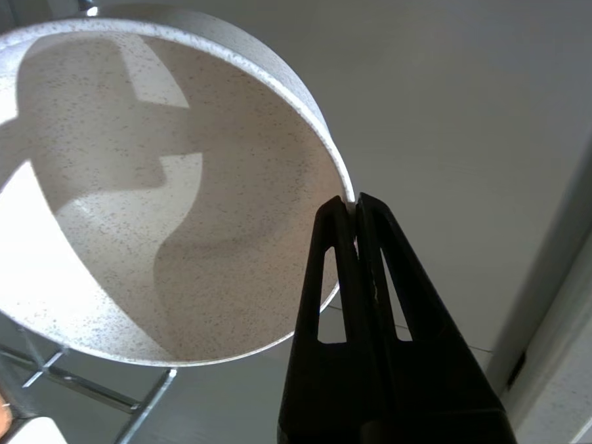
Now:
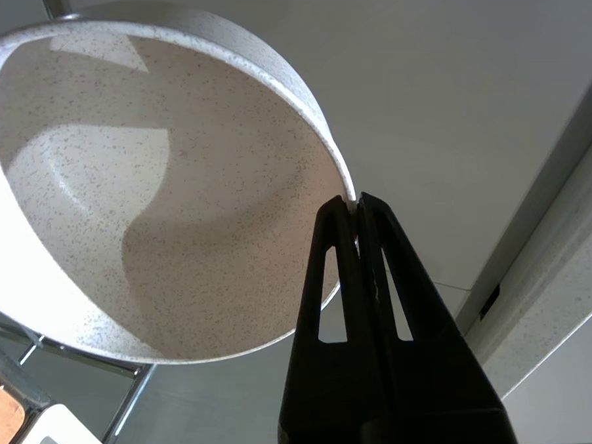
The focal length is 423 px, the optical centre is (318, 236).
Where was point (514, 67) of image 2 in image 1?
[516, 114]
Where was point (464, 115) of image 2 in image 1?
[471, 161]
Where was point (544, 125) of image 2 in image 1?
[552, 171]
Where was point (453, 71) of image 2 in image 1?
[458, 119]
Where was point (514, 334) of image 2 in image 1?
[541, 404]
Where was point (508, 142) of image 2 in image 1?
[517, 189]
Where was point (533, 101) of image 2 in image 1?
[539, 148]
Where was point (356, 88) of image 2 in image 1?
[367, 136]
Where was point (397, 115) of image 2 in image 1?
[406, 163]
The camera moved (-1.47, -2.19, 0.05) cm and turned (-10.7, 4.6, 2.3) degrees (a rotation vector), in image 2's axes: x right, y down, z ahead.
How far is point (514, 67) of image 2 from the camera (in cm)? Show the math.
Same point in image 1: (516, 114)
Lens distortion: small
Without the rotation = (516, 114) rotated by (10.7, -4.6, -2.3) degrees = (482, 21)
Shift in y = 21 − 67 = -46 px
Pixels from centre = 21 − 236 = -215 px
Depth = (focal length × move down − pixels from centre × move ahead) / shift = (423 × (-2.19) − (-215) × 0.05) / (-46) = (-926.37 − (-10.75)) / (-46) = -915.62 / (-46) = 19.9 cm
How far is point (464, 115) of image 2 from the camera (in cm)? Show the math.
Same point in image 1: (471, 161)
Lens distortion: small
Without the rotation = (471, 161) rotated by (10.7, -4.6, -2.3) degrees = (436, 73)
Shift in y = 73 − 115 = -42 px
Pixels from centre = 73 − 236 = -163 px
Depth = (focal length × move down − pixels from centre × move ahead) / shift = (423 × (-2.19) − (-163) × 0.05) / (-42) = (-926.37 − (-8.15)) / (-42) = -918.22 / (-42) = 21.9 cm
